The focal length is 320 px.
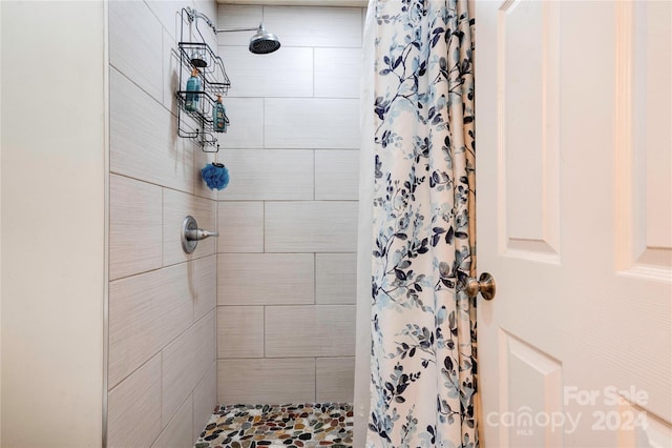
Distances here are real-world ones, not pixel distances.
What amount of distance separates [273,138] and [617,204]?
1502 mm

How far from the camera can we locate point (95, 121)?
766 mm

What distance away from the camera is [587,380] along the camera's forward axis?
515 millimetres

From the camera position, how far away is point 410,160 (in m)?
0.90

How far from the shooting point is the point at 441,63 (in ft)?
2.81

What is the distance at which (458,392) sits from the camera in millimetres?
803

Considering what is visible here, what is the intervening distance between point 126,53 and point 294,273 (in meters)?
1.16

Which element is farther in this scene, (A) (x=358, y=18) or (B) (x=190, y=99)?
(A) (x=358, y=18)

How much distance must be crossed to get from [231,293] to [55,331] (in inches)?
37.3

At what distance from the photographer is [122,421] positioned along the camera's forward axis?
2.75 ft

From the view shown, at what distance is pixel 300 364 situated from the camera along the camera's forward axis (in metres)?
1.69

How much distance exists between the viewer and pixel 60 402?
0.76 m

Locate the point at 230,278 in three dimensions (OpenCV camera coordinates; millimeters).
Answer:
(-559, 287, 1689)

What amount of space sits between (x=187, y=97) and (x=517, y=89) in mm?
1081

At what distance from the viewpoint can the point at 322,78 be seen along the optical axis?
171cm

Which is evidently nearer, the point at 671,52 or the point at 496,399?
the point at 671,52

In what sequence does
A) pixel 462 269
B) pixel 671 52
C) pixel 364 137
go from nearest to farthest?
pixel 671 52 < pixel 462 269 < pixel 364 137

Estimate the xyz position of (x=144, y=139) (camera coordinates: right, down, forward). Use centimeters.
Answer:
(-57, -25, 95)

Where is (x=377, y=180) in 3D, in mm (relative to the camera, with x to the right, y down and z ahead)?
(124, -131, 956)

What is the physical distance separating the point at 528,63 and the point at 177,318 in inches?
52.3

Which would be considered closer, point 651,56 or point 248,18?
point 651,56

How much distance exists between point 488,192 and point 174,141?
107cm

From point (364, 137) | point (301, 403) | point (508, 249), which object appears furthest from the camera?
point (301, 403)
